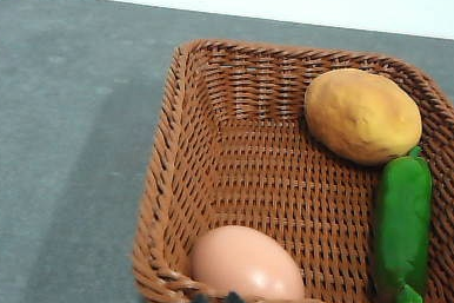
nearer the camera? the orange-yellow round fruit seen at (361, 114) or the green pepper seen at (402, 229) the green pepper
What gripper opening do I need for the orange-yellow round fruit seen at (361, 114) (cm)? approximately 8.6 cm
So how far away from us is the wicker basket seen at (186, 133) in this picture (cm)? approximately 32.0 cm
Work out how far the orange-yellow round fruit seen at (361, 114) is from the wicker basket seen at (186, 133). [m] approximately 0.119 m
